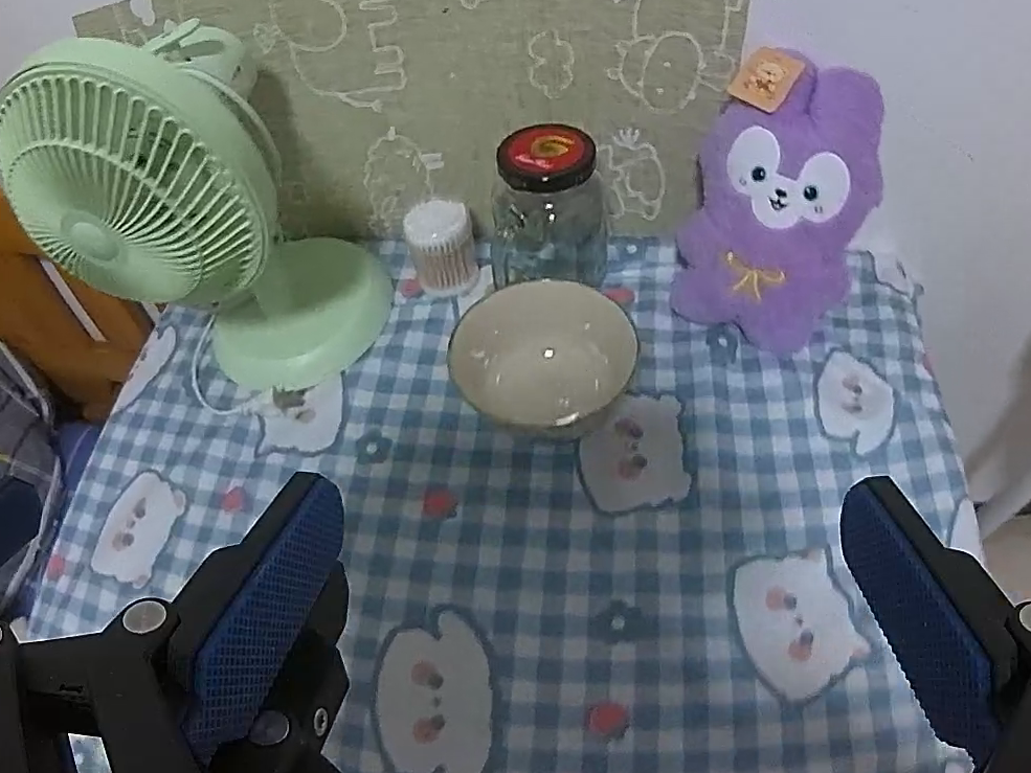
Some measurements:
direction to move the bowl at [543, 359] to reach the green fan, left or right: left
toward the purple plush, the camera-relative depth direction for the green fan: farther
compared to the green fan, the purple plush is more to the right in this shot.
Vertical direction of the bowl at [543, 359] from the purple plush in the frame: down
Considering only the image's vertical axis, the way the bowl at [543, 359] lies from the green fan is down.
the depth move for the bowl at [543, 359] to reach the green fan, relative to the camera, is closer
